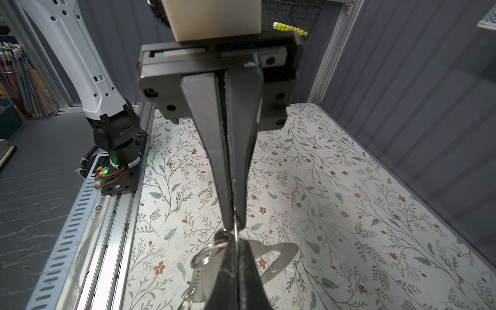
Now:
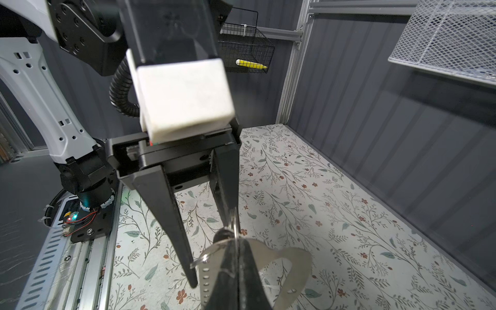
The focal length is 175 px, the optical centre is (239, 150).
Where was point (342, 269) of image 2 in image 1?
[366, 265]
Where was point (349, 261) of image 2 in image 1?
[375, 258]
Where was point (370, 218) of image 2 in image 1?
[406, 217]
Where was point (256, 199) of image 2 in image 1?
[278, 180]
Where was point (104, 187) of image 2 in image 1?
[131, 147]
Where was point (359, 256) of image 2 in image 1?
[388, 256]
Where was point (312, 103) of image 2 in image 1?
[355, 81]
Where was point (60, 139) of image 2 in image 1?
[95, 95]
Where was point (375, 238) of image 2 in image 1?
[410, 240]
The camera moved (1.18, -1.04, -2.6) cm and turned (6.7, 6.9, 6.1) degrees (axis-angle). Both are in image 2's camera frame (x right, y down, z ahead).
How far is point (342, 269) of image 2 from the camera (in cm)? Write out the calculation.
Same point in image 1: (366, 265)
Lens distortion: small, but non-square pixels can throw off triangulation
Depth by eye ≈ 37.4 cm
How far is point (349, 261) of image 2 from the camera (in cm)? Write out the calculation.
Same point in image 1: (375, 258)
Lens distortion: small, but non-square pixels can throw off triangulation
Depth by eye ≈ 38.9 cm
